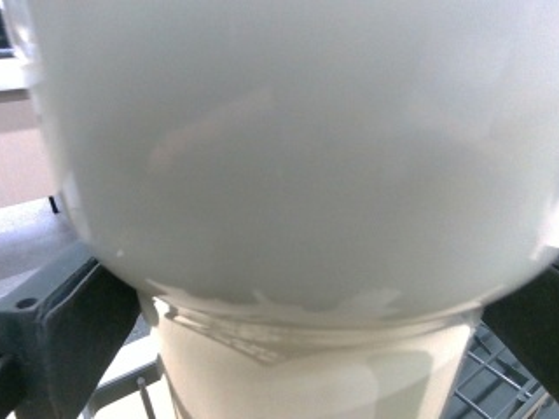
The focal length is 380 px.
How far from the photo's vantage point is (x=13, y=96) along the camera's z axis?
108.4cm

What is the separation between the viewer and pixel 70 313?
2.71 inches

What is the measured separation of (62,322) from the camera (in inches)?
2.61

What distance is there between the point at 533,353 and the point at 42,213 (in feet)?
7.09

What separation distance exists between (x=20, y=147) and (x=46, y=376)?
52.78 inches

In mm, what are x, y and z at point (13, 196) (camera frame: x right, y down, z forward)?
(-856, -42, 1197)

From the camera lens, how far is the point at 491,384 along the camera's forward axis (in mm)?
218

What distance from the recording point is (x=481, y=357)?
0.23 metres

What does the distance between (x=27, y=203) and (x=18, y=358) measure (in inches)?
89.86

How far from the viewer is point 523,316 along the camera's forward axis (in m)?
0.08

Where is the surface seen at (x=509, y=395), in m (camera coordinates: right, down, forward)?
(0.132, 0.107, 0.216)

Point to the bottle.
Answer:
[318, 175]

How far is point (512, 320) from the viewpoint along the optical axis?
0.08 metres

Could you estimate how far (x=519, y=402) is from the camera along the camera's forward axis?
0.706 feet
